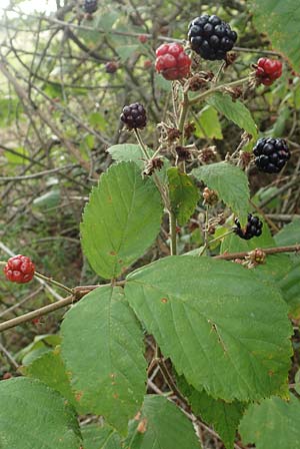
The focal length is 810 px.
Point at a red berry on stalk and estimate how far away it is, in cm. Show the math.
Location: (172, 61)
Edge pixels: (161, 45), (184, 77)
Apparent span = √((184 − 161)² + (77 − 45)²) = 39 px
True span ≈ 1.4 cm
Distance from the camera = focal length × true span / apparent span = 810 × 1.4 / 39 = 29.1 cm
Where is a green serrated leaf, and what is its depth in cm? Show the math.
Location: (215, 325)
Edge pixels: (139, 269), (285, 379)
Apparent span = √((285 − 139)² + (379 − 269)²) = 183 px
True span ≈ 6.1 cm
Distance from the camera = focal length × true span / apparent span = 810 × 6.1 / 183 = 27.0 cm
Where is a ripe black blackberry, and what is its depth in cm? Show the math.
Location: (211, 37)
Edge pixels: (190, 23), (229, 50)
Apparent span = √((229 − 190)² + (50 − 23)²) = 47 px
True span ≈ 1.7 cm
Distance from the camera = focal length × true span / apparent span = 810 × 1.7 / 47 = 29.3 cm
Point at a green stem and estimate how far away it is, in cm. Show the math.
Location: (154, 175)
Edge pixels: (135, 129), (169, 210)
Apparent span = √((169 − 135)² + (210 − 129)²) = 88 px
True span ≈ 3.3 cm
Distance from the camera = focal length × true span / apparent span = 810 × 3.3 / 88 = 30.4 cm
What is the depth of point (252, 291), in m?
0.275
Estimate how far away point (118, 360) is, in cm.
26.7
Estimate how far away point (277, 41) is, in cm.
38.0
